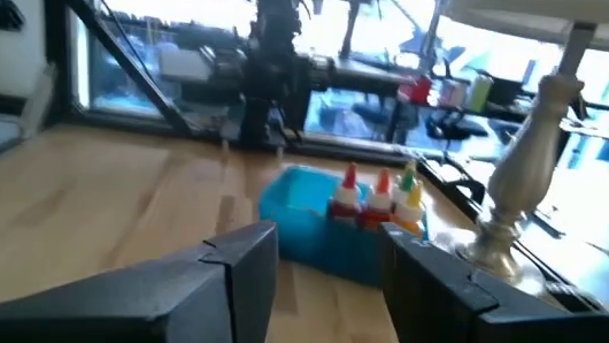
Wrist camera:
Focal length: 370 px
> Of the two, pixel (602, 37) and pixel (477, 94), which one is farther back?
pixel (477, 94)
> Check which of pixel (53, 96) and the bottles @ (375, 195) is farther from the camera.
pixel (53, 96)
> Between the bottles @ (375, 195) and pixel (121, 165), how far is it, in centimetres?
39.8 cm
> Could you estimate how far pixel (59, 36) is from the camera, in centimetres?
62.2 cm
